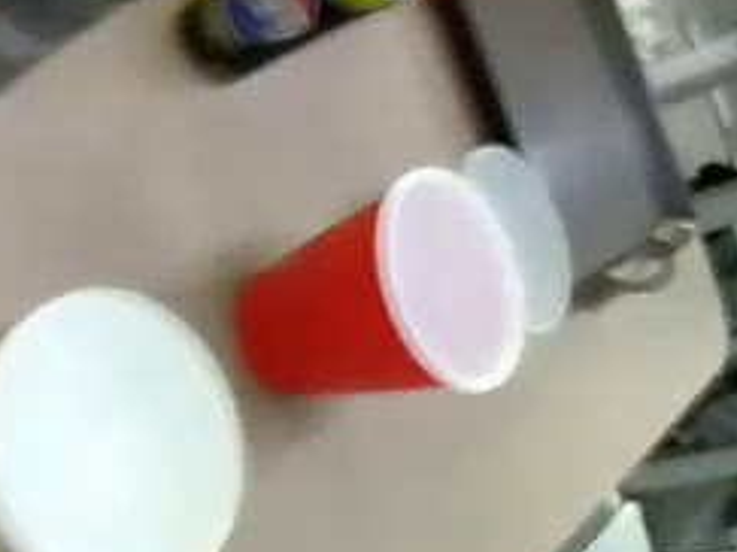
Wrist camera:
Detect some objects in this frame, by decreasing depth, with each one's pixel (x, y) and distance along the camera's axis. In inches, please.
- white bowl: [523, 201], 26.3 in
- red plastic cup: [420, 286], 17.8 in

